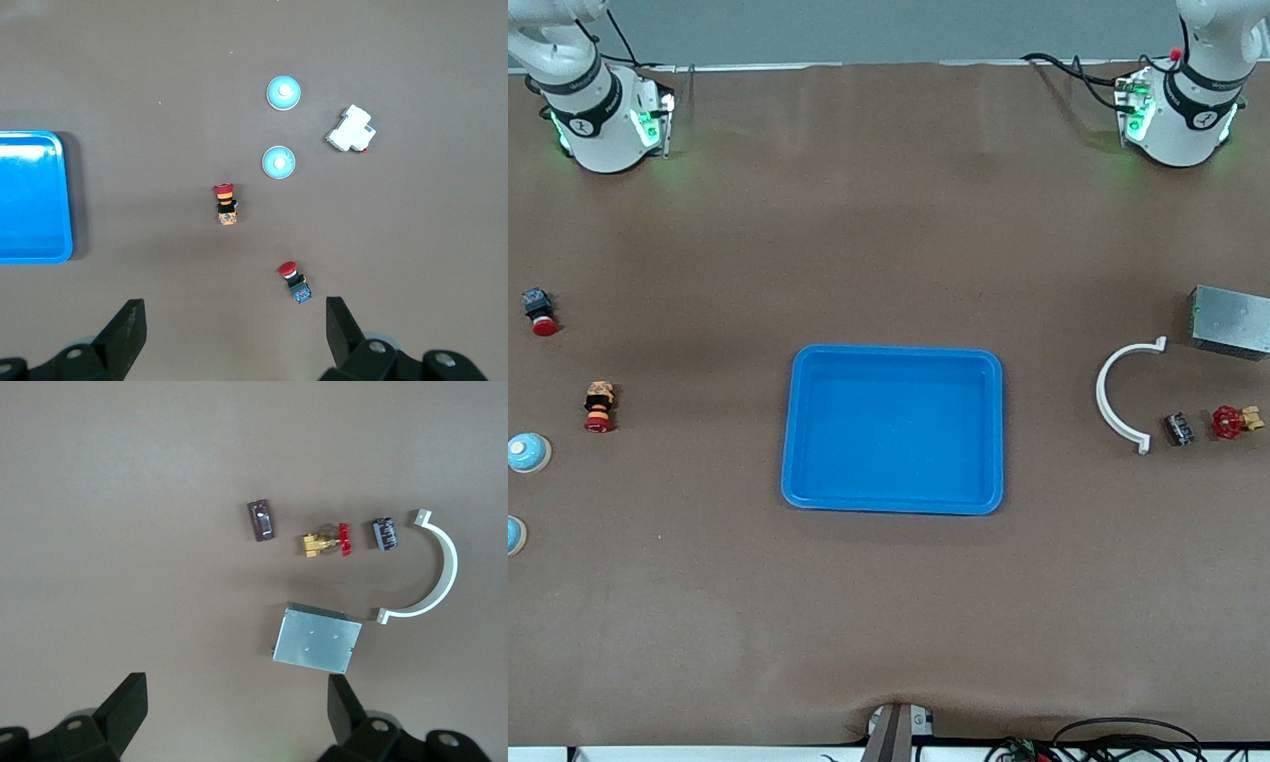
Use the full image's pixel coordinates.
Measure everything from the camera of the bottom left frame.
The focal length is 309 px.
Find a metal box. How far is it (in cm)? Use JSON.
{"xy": [317, 642], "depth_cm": 51.7}
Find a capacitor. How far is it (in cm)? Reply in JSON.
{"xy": [385, 532], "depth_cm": 47.7}
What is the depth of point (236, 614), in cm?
54.3
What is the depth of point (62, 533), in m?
0.500
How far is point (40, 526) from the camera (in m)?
0.497
